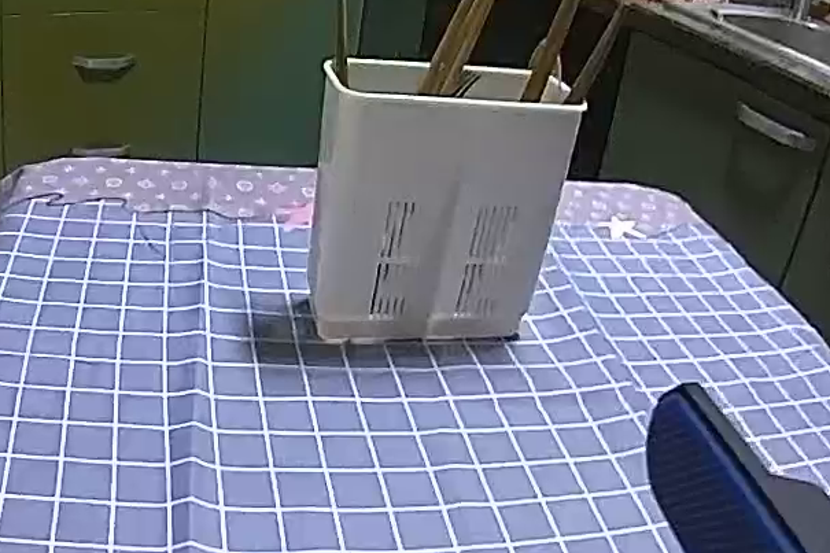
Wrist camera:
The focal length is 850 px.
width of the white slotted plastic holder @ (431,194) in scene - 14 cm
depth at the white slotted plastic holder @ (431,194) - 46 cm
